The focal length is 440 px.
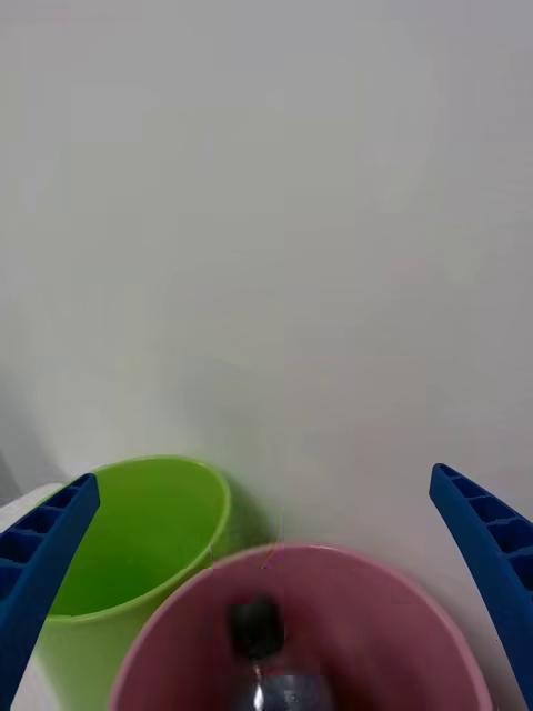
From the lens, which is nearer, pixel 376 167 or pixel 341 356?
pixel 376 167

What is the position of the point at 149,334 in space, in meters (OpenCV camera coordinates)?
(-0.098, -0.021, 0.382)

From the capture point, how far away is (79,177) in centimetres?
37.5

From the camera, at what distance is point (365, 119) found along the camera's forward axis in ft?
0.601

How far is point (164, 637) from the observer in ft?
0.791

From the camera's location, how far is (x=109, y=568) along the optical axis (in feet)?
1.334

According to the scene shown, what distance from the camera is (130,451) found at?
51.2 cm

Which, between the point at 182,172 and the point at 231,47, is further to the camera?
the point at 182,172

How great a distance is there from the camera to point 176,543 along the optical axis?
16.64 inches

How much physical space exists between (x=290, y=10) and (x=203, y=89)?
0.222 feet

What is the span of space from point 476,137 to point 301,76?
0.086 m

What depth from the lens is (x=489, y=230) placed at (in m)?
0.166

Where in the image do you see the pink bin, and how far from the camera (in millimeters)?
(177,644), 250 millimeters

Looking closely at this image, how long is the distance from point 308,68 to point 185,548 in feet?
1.302

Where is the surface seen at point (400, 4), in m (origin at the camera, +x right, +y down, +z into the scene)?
(0.051, -0.131, 0.159)

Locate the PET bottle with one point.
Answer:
(268, 657)

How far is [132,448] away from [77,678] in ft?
0.833

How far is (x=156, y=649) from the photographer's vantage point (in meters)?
0.234

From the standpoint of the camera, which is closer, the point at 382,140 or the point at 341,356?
the point at 382,140
